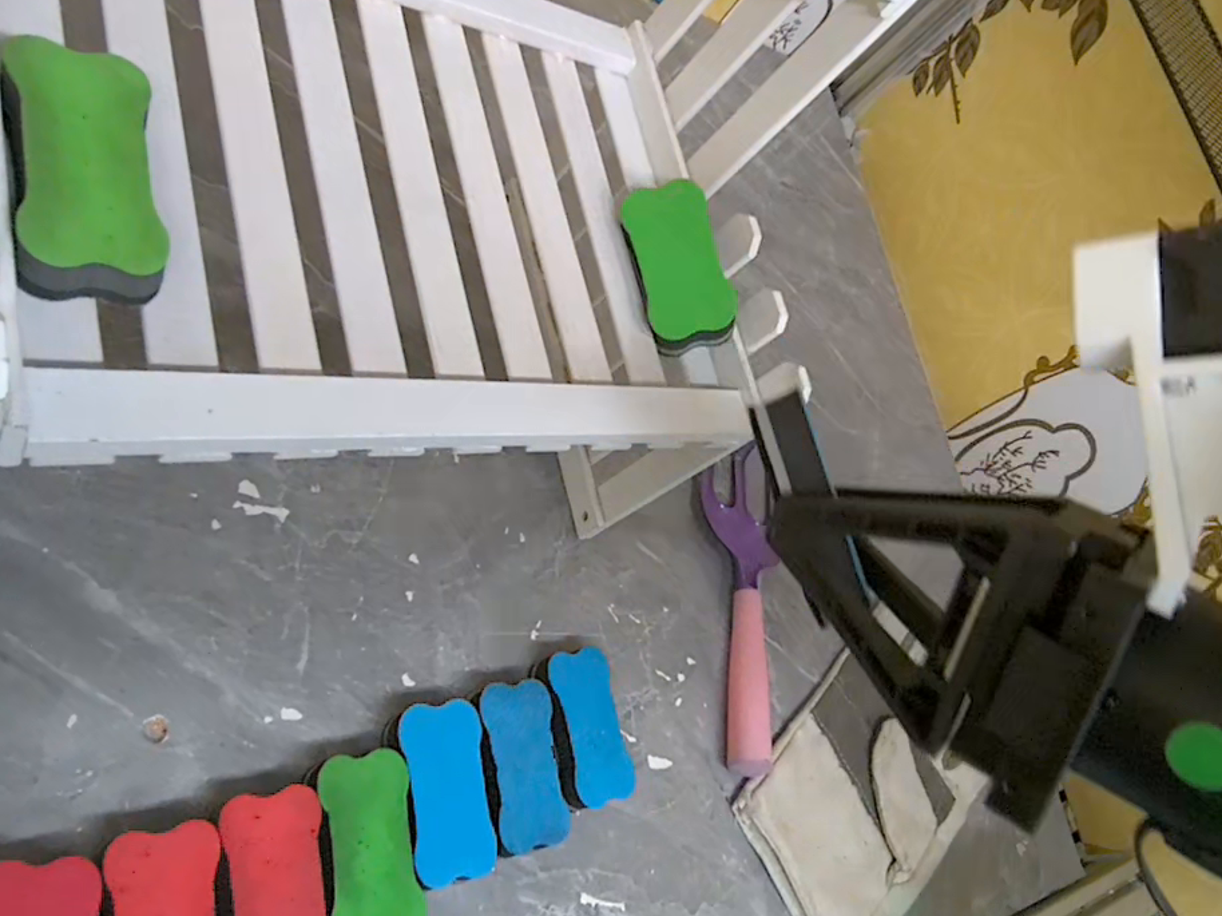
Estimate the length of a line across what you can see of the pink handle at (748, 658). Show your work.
Physical span ≈ 10.5 cm
Edges: (748, 589), (748, 778)
Span in the image = 778 - 589 = 189 px
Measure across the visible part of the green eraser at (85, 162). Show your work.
Physical span ≈ 7.2 cm
Edges: (77, 53), (95, 297)
Span in the image = √((95 - 77)² + (297 - 53)²) = 245 px
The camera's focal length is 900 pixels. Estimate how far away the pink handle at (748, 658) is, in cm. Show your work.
Distance = focal length · physical span / span in the image = 900 · 10.5 / 189 = 50.0 cm
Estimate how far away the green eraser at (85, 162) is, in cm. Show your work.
Distance = focal length · physical span / span in the image = 900 · 7.2 / 245 = 26.4 cm
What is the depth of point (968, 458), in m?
0.85
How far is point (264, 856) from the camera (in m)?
0.34
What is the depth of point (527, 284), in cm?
36.4
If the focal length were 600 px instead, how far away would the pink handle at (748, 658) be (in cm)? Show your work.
Distance = focal length · physical span / span in the image = 600 · 10.5 / 189 = 33.3 cm
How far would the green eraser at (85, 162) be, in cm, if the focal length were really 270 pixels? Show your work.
Distance = focal length · physical span / span in the image = 270 · 7.2 / 245 = 7.9 cm
